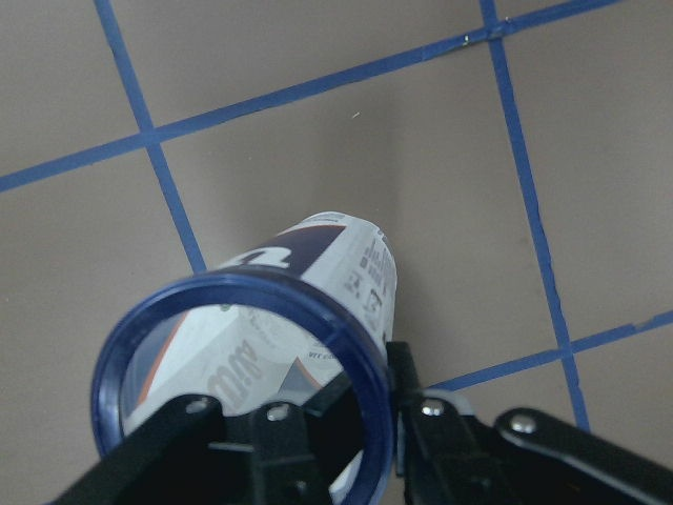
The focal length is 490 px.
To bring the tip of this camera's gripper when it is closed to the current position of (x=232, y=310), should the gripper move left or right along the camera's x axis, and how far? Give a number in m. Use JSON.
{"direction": "left", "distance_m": 0.056}

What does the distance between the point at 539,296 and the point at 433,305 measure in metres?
0.079

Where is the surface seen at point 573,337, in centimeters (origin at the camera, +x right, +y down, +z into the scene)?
(17.1, 6.5, 36.8)

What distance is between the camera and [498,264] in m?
0.356

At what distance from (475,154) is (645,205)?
13.1 centimetres

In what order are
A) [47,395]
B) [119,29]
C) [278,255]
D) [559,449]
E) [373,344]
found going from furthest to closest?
[47,395]
[119,29]
[278,255]
[373,344]
[559,449]

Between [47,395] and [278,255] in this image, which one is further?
[47,395]

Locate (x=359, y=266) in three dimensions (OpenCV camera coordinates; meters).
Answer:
(0.005, 0.006, 0.175)

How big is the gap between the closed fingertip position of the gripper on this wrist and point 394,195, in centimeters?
20.2

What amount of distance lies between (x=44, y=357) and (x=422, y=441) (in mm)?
345

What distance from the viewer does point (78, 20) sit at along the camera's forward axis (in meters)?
0.316

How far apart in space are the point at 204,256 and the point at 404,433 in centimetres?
25.5

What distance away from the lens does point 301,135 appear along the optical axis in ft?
1.097

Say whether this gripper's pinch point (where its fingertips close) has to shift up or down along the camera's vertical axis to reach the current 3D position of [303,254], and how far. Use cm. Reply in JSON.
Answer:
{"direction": "up", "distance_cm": 3.8}

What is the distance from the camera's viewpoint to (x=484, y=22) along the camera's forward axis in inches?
12.89

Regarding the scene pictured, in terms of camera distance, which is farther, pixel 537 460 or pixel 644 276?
pixel 644 276

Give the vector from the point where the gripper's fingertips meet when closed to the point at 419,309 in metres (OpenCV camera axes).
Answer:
(0.042, 0.004, 0.200)

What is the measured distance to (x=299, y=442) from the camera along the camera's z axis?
0.099 metres

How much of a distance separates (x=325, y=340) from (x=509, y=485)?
0.173ft

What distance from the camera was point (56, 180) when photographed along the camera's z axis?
33.2 cm

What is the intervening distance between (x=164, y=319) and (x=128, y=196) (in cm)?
23.8

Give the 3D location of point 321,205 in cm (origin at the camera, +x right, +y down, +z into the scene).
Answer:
(-1.7, -3.1, 34.3)

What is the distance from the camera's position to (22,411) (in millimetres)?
360

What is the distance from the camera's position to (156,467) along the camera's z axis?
0.091m

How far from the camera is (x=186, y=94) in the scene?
1.072ft

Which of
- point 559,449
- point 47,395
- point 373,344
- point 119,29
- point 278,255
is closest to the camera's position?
point 559,449

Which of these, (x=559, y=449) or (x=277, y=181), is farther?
(x=277, y=181)
